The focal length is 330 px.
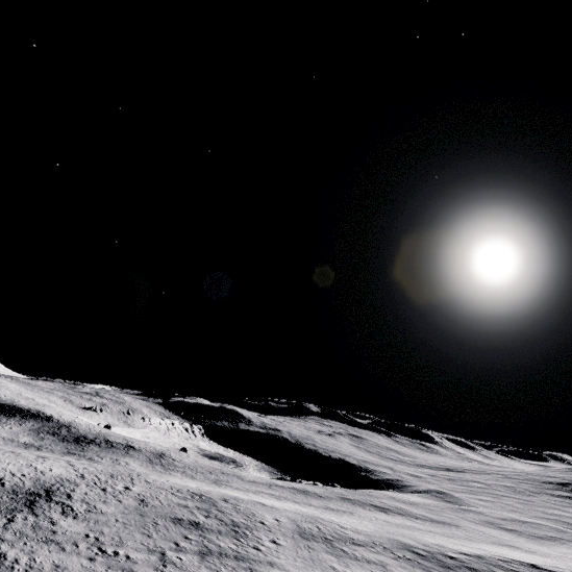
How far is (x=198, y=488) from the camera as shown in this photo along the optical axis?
50.9 meters

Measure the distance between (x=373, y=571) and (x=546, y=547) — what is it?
2178 inches

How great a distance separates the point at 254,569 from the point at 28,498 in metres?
22.9

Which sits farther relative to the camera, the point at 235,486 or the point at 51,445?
the point at 51,445

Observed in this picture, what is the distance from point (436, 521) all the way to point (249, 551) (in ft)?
187

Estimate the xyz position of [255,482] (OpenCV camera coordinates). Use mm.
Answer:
(-7189, 45907, 77632)

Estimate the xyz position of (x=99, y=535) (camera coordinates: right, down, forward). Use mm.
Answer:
(-15115, 20208, 26790)

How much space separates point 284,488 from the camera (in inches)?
3061

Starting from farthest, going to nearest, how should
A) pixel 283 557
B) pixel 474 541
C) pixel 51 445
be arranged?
pixel 51 445, pixel 474 541, pixel 283 557

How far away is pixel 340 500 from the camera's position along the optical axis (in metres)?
74.1

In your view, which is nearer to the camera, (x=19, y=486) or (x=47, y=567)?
(x=47, y=567)

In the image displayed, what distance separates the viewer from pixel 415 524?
201 ft

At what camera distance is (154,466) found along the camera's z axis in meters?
76.0

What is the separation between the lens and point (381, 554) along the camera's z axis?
34.2m

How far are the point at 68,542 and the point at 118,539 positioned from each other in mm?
3660

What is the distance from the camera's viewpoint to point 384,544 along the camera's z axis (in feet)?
124

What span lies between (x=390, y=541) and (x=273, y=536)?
49.4 feet

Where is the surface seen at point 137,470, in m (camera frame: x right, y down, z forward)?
(-30.33, 37.62, 67.23)

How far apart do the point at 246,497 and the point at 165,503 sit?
19.2m

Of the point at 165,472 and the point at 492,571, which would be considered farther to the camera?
the point at 165,472

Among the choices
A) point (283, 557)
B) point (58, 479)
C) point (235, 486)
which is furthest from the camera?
point (235, 486)

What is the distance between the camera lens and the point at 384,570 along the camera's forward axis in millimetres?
30257

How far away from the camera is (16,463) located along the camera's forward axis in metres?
40.2
